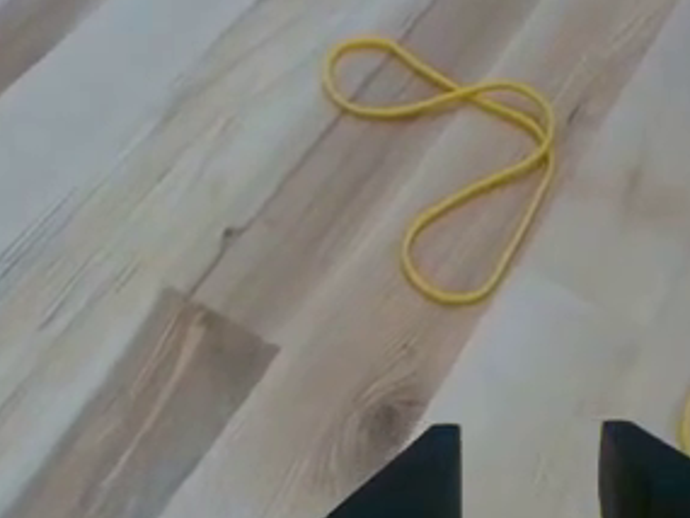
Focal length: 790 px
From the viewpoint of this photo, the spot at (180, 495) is 205 mm away.
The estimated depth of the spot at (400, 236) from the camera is 242 mm.
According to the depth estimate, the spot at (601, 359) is 215 mm from the camera.
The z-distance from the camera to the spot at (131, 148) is 267 mm.
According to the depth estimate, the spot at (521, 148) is 256 mm from the camera.
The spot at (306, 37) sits 288 mm from the camera.
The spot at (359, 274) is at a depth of 236 mm.
